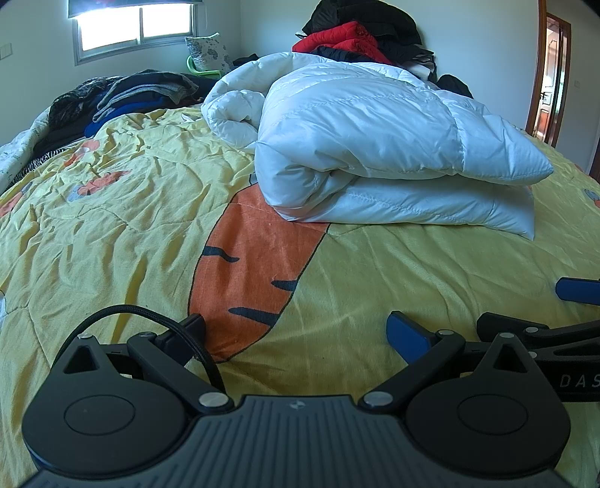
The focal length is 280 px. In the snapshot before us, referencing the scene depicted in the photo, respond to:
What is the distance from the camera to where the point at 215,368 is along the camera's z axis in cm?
10.1

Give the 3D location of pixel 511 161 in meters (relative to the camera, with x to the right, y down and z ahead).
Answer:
(0.143, -0.058, 0.139)

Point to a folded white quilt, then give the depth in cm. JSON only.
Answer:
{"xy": [375, 149], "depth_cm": 15.6}

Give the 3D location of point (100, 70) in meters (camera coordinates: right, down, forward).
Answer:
(-1.370, -1.244, 1.280)

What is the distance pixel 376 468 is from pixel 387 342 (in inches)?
4.12

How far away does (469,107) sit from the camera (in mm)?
148

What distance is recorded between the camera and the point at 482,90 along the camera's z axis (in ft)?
4.610

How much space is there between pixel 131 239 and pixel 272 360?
6.07 inches

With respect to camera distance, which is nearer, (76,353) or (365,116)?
(76,353)

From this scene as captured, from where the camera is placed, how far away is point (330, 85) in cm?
17.8

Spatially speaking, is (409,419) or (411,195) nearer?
(409,419)

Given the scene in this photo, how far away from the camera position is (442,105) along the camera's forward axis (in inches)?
5.86

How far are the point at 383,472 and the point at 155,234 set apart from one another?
0.219m

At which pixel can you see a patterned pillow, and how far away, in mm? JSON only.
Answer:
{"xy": [206, 51], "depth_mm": 1615}

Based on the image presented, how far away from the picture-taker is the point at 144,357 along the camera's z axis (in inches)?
2.93

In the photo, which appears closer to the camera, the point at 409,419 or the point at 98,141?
the point at 409,419

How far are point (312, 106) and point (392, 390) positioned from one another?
0.543ft

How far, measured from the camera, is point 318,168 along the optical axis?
0.563 ft

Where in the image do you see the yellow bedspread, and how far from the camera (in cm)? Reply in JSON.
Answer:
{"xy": [131, 210], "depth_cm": 23.7}

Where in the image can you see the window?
(135, 26)

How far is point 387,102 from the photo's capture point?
15.3 centimetres
